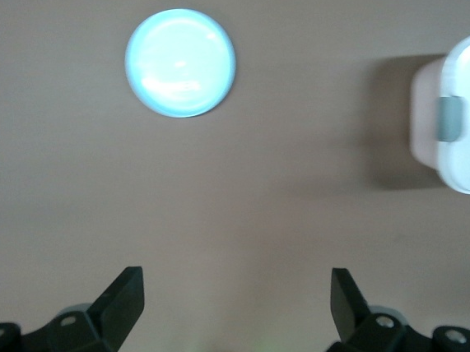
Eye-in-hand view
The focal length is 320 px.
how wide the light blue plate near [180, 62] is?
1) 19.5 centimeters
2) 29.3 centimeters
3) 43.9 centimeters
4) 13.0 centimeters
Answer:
1
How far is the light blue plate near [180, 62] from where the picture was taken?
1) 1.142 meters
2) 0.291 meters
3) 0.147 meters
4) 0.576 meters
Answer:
4
